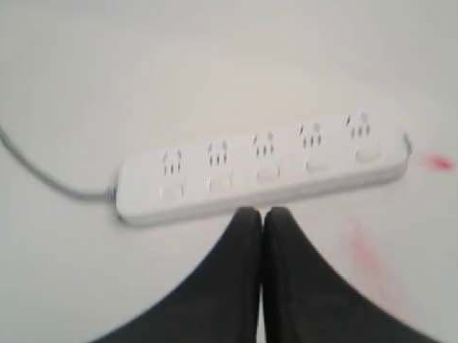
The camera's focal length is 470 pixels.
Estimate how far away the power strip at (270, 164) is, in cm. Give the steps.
Actual size ~ 25.2 cm
Opposite edges: (116, 194), (407, 139)
Size in pixels = sqrt((407 - 116)**2 + (194 - 139)**2) = 296 px
Distance = focal length * actual size / size in pixels = 470 * 25.2 / 296 = 40.0 cm
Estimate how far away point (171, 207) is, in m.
0.396
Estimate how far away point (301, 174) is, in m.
0.387
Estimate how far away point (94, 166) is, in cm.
46.5
